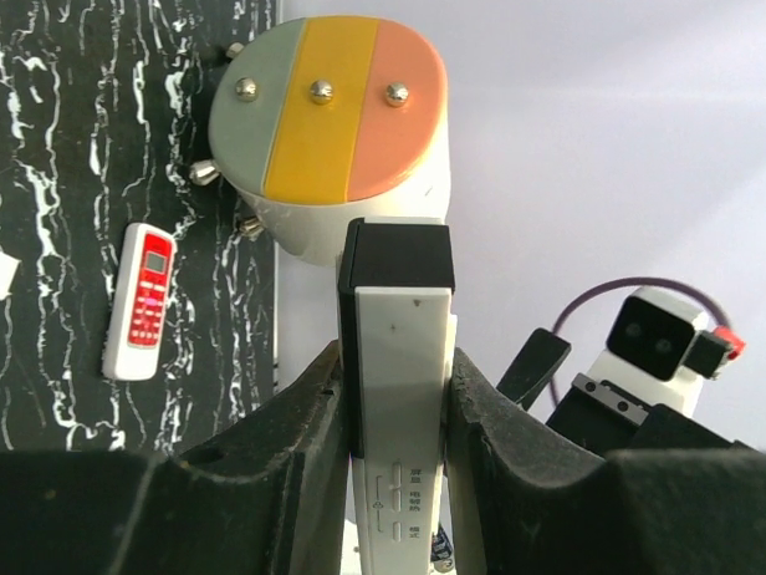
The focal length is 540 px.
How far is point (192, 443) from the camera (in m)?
0.586
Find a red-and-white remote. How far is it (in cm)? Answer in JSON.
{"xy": [138, 301], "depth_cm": 45.6}
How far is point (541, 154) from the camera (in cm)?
75.2
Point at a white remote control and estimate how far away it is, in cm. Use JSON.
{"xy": [401, 357], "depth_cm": 10.9}
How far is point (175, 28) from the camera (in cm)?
50.6
